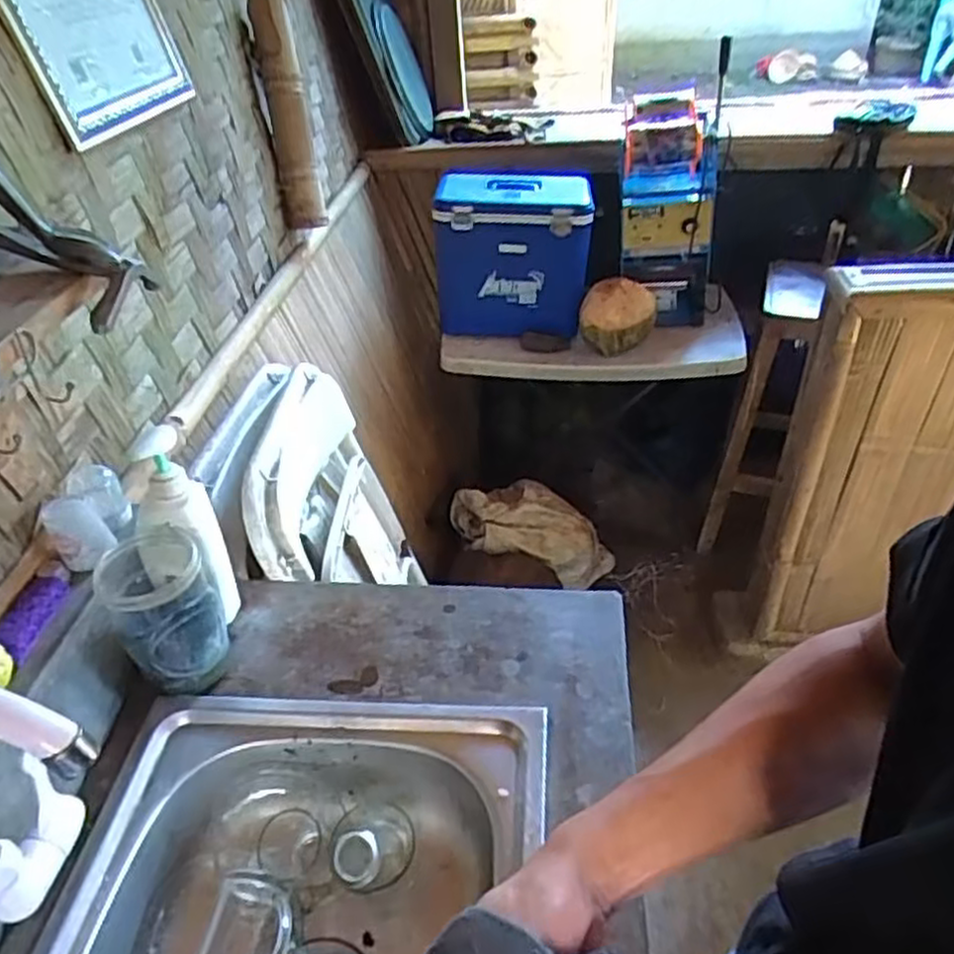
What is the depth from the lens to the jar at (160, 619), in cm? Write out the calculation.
Edges: (127, 538), (208, 687)
True size parallel to the image plane ~ 17.5 cm
Size in pixels = sqrt((208 - 127)**2 + (687 - 538)**2) = 170 px
Focal length ~ 750 px
Depth = focal length * true size / size in pixels = 750 * 17.5 / 170 = 77.2 cm
